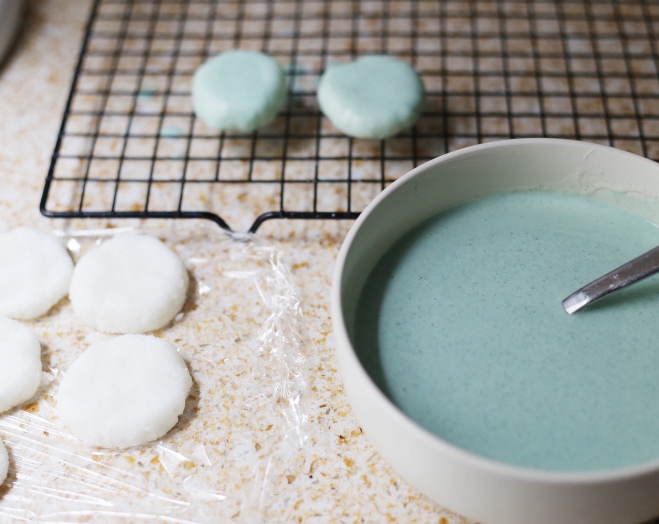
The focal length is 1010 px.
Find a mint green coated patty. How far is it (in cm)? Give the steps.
Pixel: (371, 97)
Endpoints: (318, 97), (423, 95)
Apparent size = √((423 - 318)² + (97 - 95)²) = 105 px
True size ≈ 4.6 cm
Distance = focal length × true size / apparent size = 1010 × 4.6 / 105 = 44.2 cm
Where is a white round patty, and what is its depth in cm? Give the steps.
Pixel: (124, 391)
Endpoints: (60, 417), (185, 367)
Apparent size = √((185 - 60)² + (417 - 367)²) = 135 px
True size ≈ 4.9 cm
Distance = focal length × true size / apparent size = 1010 × 4.9 / 135 = 36.7 cm
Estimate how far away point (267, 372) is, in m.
0.383
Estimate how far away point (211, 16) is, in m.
0.525
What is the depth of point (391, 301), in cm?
35.9
